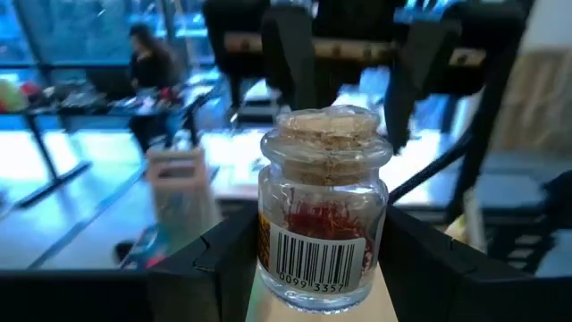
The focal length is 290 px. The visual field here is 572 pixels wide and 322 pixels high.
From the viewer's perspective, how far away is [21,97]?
2.115m

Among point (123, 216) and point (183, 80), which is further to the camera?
point (183, 80)

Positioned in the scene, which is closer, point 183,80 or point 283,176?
point 283,176

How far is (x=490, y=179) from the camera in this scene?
2.805 metres

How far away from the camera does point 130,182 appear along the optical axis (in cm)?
276.9

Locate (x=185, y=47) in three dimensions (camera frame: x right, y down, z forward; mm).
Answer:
(-1008, -1132, 2807)

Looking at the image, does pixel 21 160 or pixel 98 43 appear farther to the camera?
pixel 98 43

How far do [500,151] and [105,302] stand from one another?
4.260 metres

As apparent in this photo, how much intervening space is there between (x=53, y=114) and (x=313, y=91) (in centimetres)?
262.5

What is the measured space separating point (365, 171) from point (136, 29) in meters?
2.779

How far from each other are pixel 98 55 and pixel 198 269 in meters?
4.208

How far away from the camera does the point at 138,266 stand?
0.457 m

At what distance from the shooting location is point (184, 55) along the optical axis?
9.006ft

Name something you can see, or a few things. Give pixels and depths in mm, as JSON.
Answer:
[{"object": "held saffron jar", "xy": [323, 207], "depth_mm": 77}]

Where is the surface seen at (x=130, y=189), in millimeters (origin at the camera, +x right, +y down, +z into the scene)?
(-1470, 234, 2664)

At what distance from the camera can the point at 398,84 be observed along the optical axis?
16.2 cm

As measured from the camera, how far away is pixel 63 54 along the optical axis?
340.2 centimetres

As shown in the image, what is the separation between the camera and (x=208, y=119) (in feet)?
9.333
